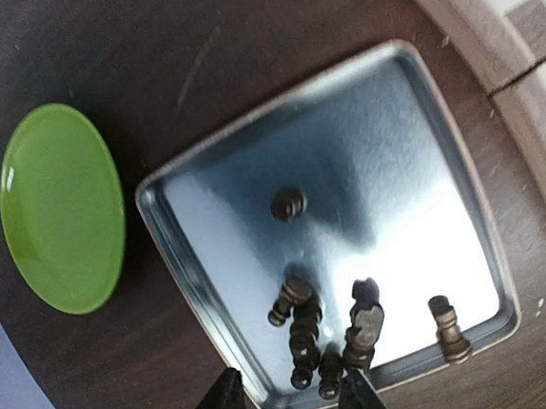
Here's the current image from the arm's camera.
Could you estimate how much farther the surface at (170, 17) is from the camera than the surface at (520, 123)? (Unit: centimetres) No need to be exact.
5 cm
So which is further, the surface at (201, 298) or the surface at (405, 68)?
the surface at (201, 298)
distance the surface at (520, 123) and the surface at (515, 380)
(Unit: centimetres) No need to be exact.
16 cm
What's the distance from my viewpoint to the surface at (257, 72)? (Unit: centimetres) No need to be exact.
16 cm
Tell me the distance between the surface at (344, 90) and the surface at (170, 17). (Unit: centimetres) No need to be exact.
12 cm
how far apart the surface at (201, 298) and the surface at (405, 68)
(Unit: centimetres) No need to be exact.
17 cm
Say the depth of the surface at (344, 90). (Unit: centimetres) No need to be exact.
15 cm
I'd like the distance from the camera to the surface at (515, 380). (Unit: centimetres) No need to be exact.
15 cm
